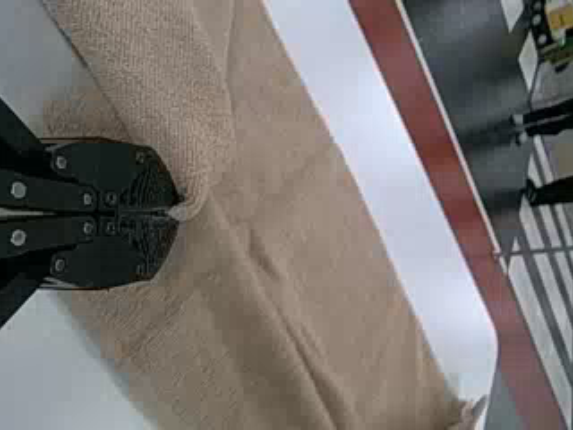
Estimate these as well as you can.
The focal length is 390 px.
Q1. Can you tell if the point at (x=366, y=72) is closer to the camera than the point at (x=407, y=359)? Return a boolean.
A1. false

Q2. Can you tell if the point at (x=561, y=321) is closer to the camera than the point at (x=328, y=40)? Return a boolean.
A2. false

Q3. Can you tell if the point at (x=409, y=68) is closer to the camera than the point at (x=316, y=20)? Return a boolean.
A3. false

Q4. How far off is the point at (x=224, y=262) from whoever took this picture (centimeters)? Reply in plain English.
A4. 25.8 centimetres, roughly.

